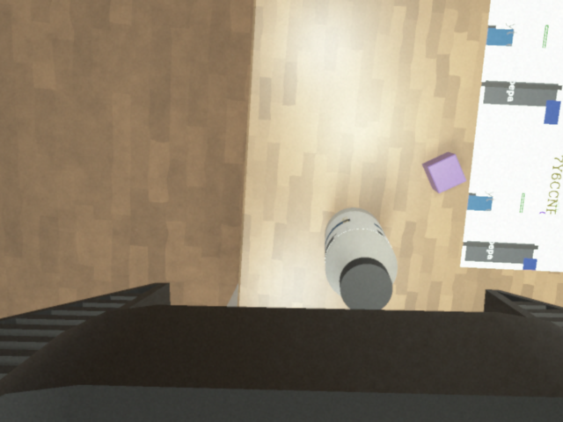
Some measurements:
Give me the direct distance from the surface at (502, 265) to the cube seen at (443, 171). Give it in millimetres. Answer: approximately 103 mm
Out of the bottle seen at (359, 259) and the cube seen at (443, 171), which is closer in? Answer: the bottle
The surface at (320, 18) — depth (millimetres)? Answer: approximately 344 mm
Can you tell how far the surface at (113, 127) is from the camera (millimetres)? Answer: approximately 1222 mm
